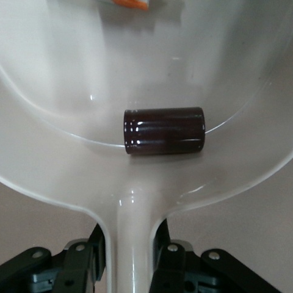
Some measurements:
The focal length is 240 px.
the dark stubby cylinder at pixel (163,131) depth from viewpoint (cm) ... 16.3
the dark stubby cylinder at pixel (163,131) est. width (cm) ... 3.2
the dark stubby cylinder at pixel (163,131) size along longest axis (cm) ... 5.6
